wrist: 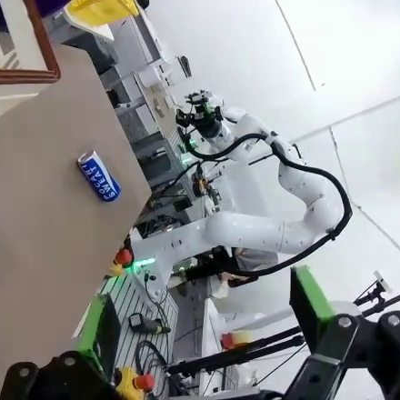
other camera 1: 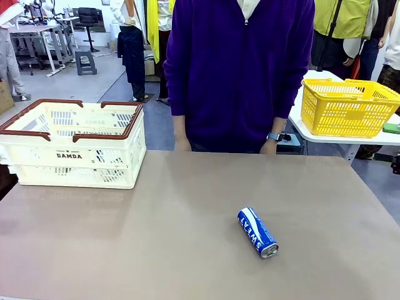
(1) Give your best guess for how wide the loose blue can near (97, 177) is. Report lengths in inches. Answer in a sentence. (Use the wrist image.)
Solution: It's about 2.2 inches across.
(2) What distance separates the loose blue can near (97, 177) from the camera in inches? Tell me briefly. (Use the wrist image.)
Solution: Depth: 30.7 inches.
